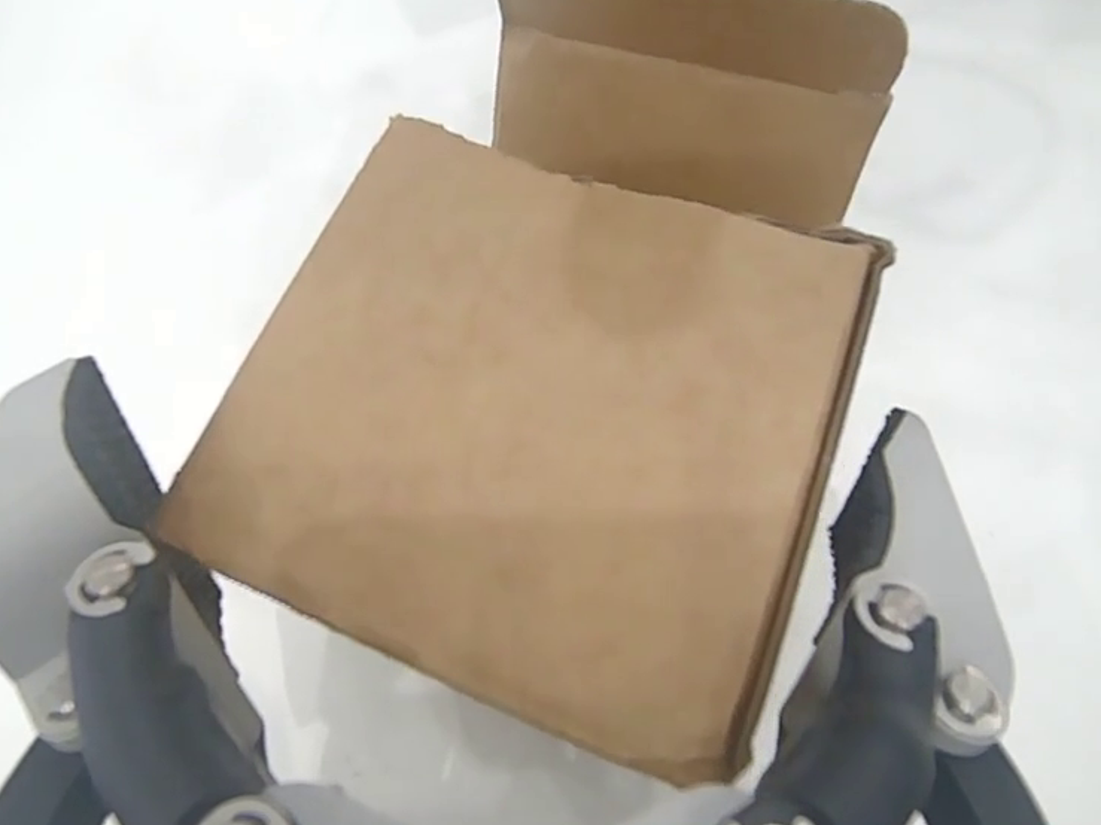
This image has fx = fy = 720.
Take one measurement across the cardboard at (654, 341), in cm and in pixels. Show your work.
Real span ~ 8.4 cm
Opposite edges: (343, 198), (839, 427)
Span in the image = sqrt((839 - 343)**2 + (427 - 198)**2) = 546 px
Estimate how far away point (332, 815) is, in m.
0.061
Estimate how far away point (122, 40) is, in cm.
26.5
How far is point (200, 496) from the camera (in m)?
0.098
